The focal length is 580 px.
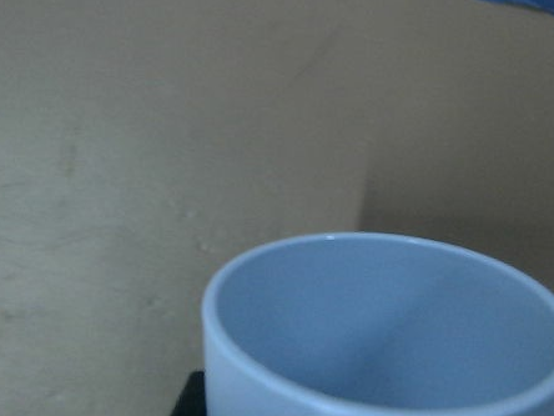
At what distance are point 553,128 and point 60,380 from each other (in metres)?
0.183

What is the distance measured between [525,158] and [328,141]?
6.3 cm

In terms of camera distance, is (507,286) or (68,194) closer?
(507,286)

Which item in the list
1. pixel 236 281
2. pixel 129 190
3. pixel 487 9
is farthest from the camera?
pixel 129 190

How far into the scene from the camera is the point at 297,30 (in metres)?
0.178

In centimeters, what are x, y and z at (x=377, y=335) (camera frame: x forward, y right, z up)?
(16.4, 2.8, -3.6)

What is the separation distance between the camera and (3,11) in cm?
18.7

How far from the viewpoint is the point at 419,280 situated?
0.159 metres

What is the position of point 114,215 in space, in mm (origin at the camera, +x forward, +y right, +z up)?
(195, -53, -2)

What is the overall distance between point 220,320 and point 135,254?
0.215 feet

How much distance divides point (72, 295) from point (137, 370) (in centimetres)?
3.3

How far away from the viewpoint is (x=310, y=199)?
18.7 cm

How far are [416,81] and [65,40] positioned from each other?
0.111 meters

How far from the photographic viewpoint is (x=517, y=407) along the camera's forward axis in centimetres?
10.6

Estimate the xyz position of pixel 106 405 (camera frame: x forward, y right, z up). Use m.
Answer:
(0.206, -0.058, -0.067)

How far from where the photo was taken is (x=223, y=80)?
0.184 meters

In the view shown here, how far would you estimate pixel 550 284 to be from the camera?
0.183 metres

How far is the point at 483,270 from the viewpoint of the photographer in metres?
0.155

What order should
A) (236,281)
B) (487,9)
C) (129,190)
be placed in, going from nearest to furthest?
(236,281)
(487,9)
(129,190)

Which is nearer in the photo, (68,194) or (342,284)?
(342,284)

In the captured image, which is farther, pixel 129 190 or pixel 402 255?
pixel 129 190

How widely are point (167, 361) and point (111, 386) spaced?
22mm

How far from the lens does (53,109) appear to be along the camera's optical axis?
191 millimetres
